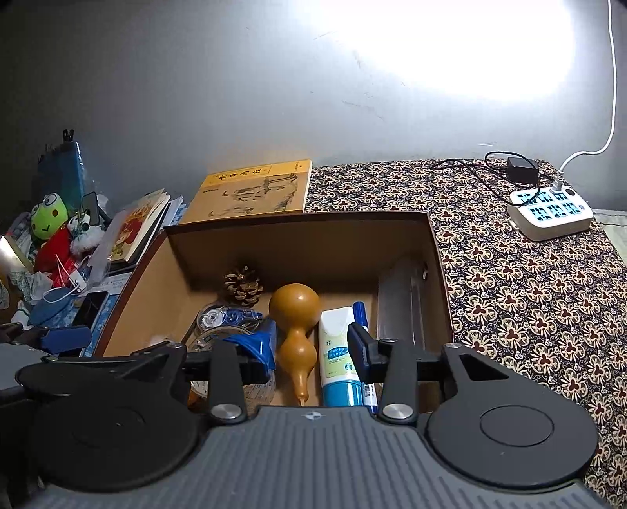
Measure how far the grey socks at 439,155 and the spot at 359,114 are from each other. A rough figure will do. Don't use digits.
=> grey socks not visible
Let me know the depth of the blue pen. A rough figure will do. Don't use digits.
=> thirty-two centimetres
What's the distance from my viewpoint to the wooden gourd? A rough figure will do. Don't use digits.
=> thirty centimetres
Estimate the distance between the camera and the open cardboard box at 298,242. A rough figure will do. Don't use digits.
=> thirty-three centimetres
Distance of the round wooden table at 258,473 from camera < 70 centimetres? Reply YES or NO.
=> no round wooden table visible
